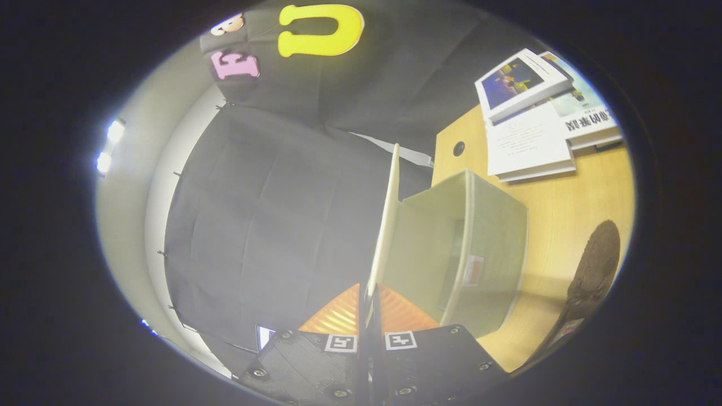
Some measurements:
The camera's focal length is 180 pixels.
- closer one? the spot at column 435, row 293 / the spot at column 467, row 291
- the spot at column 467, row 291
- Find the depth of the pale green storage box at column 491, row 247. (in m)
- around 0.174 m
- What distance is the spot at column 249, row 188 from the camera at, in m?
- around 0.801 m
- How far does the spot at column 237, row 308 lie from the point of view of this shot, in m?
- around 0.691 m
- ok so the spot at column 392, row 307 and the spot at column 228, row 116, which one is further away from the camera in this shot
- the spot at column 228, row 116
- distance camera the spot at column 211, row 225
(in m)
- around 0.723 m
